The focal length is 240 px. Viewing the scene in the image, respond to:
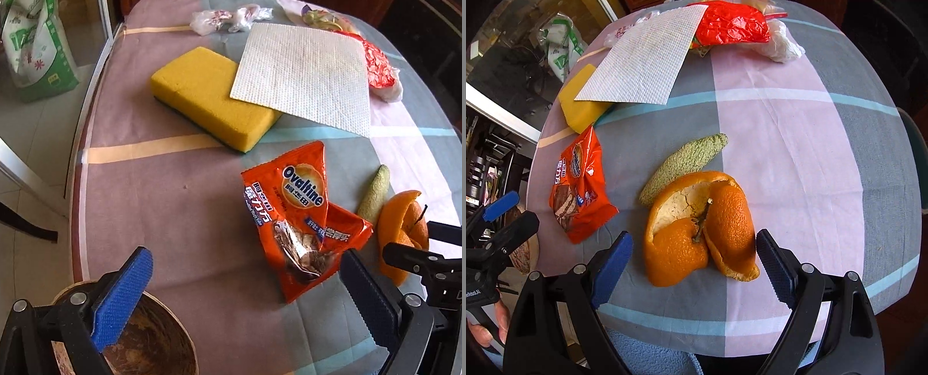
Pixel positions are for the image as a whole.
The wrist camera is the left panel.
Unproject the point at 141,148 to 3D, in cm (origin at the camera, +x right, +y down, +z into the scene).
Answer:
(-7.7, -3.3, 19.0)

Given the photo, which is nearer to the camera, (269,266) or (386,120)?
(269,266)

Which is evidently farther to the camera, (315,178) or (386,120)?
(386,120)

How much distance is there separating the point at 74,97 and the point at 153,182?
0.96 metres

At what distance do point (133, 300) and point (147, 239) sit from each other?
0.259 feet

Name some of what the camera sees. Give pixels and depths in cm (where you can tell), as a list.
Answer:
- red plastic bag [378,66]: 21.5 cm
- orange snack wrapper [301,221]: 15.5 cm
- yellow sponge [209,98]: 18.3 cm
- brown bowl [152,362]: 12.1 cm
- crumpled clear wrapper [229,18]
- table [175,213]: 17.1 cm

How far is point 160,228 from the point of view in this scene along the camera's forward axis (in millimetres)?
165

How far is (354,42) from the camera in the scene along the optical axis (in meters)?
0.21

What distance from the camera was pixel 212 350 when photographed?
13.4 cm

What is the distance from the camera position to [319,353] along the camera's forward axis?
0.14 meters

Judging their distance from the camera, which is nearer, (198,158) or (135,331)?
(135,331)

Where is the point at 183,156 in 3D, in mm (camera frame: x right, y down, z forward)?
(-40, -25, 192)

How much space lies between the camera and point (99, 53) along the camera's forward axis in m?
0.87

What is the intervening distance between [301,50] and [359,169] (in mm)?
138

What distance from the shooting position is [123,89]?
21.4 cm

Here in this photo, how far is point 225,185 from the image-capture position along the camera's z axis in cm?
18.6

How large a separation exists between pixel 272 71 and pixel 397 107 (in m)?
0.22

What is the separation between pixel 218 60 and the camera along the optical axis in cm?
20.6
